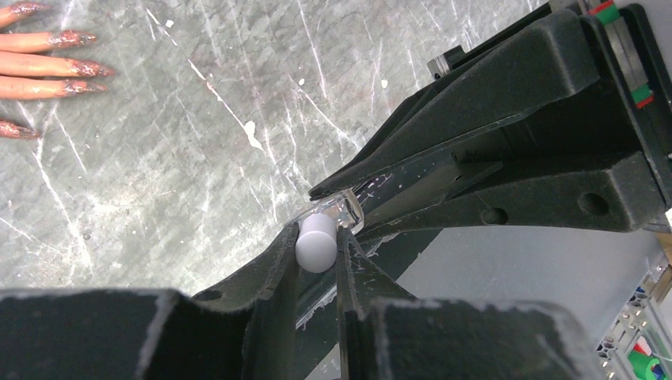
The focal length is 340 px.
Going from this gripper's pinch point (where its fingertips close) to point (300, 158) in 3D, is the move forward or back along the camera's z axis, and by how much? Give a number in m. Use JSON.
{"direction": "forward", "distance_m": 0.239}

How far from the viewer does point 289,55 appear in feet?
1.247

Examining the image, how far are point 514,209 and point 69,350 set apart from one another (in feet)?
0.409

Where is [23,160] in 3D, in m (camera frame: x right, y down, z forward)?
(-0.273, -0.028, 0.296)

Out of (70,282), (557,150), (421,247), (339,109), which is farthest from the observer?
(421,247)

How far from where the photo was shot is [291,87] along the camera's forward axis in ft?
1.252

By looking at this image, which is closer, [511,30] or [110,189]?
[511,30]

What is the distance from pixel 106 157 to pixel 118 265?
10.3 cm

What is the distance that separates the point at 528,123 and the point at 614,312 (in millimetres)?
690

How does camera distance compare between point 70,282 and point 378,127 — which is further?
point 378,127

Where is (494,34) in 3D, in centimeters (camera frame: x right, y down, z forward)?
(22.8, -22.7, 48.7)

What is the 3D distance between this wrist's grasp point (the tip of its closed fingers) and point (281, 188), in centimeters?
23.9

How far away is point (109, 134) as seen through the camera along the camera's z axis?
0.319 metres

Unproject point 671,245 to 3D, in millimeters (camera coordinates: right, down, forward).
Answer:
(624, 98, 628)

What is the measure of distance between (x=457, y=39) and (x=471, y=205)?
413 mm

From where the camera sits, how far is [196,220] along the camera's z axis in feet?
1.148

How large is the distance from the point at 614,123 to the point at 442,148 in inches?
1.98

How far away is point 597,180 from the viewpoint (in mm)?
94

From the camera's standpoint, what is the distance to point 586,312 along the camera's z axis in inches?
22.63

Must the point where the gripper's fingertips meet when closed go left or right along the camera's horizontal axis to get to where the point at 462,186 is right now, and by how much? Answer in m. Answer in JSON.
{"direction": "right", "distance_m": 0.057}

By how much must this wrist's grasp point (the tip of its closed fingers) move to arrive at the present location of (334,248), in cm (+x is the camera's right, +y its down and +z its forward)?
(0.6, 0.1, -3.8)

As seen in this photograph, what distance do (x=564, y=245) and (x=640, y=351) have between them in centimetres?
30.9

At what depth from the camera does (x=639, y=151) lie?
0.300ft

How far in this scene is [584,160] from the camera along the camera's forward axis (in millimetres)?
103

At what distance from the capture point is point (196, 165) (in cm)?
34.8

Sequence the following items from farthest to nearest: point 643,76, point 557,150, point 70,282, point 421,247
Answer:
point 421,247, point 70,282, point 557,150, point 643,76

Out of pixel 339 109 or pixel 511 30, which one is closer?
pixel 511 30
